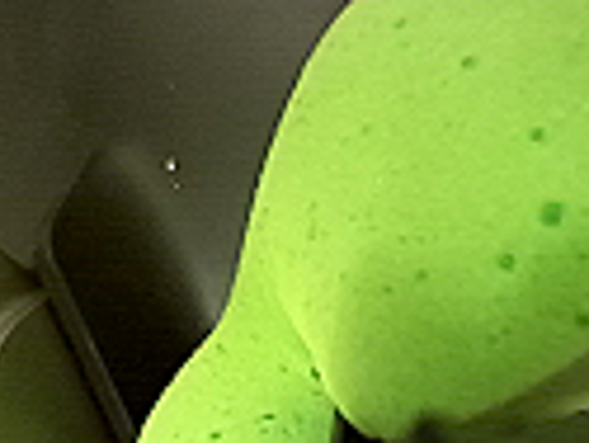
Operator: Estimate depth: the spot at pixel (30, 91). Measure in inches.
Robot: The distance from the camera to the spot at pixel (30, 91) is 10.4 inches.
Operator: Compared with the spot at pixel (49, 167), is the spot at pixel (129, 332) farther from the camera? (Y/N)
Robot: N.
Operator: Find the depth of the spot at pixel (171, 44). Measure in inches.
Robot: Along the camera's viewing axis, the spot at pixel (171, 44) is 7.7 inches out.
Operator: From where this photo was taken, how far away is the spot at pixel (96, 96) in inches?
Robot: The picture puts the spot at pixel (96, 96) at a depth of 8.4 inches.
